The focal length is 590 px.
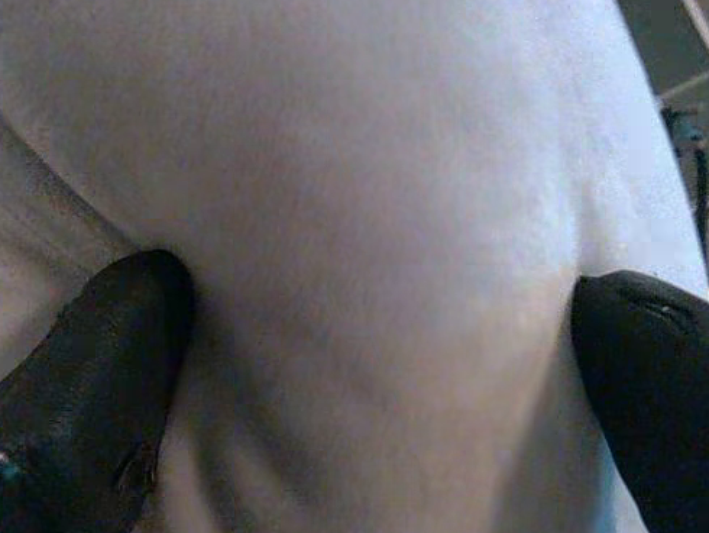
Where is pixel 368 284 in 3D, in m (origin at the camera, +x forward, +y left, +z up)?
(0.077, -0.002, -0.002)

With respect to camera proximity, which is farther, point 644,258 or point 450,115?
point 644,258

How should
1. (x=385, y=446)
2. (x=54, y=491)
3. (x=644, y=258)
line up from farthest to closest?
(x=644, y=258) → (x=385, y=446) → (x=54, y=491)

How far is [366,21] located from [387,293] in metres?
0.04

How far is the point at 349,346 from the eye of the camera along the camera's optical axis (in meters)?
0.08

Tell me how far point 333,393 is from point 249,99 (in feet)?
0.13

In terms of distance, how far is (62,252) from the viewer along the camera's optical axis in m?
0.10

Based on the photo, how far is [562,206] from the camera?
9.3 centimetres

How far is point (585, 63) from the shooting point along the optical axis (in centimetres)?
10.1

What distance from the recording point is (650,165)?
119 mm

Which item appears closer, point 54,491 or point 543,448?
point 54,491

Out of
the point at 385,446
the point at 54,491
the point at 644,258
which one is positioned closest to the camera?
the point at 54,491

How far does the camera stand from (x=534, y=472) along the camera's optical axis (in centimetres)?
8.6

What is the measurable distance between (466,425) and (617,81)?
0.232 ft

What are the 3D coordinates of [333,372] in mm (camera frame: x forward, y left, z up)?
(80, 3, -14)

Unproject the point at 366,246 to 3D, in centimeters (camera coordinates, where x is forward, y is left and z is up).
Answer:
(7.5, -0.2, 0.2)

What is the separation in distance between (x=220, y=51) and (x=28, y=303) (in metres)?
0.06

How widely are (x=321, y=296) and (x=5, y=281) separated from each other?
0.06m

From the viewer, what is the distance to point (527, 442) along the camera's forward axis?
85 millimetres

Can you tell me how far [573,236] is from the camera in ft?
0.31

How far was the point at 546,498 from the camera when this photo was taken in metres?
0.09

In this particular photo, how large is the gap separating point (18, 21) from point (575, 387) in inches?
3.65

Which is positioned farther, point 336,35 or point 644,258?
point 644,258
